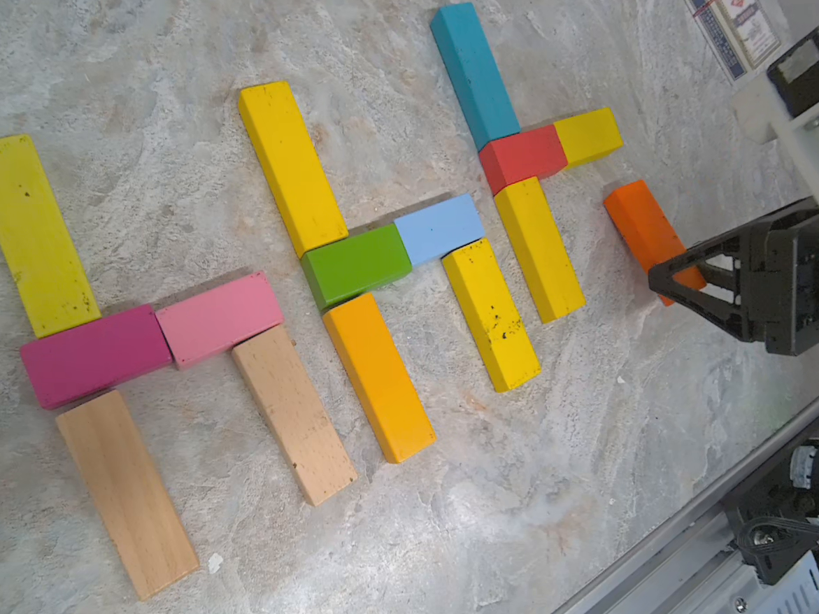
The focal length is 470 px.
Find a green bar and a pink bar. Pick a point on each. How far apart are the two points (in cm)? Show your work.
Green bar: pixel (354, 266), depth ≈ 27.4 cm
Pink bar: pixel (219, 317), depth ≈ 24.6 cm
Gap in the image plane ≈ 7.8 cm
Depth gap = 27.4 - 24.6 = 2.8 cm
Total distance = √(gap in the image plane² + depth gap²) = √(7.8² + 2.8²) = 8.3 cm
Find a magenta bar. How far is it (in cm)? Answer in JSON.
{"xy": [94, 357], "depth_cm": 22.2}
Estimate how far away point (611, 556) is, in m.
0.324
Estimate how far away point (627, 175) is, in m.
0.373
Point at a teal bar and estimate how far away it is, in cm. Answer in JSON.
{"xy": [473, 73], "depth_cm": 31.9}
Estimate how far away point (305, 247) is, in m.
0.268
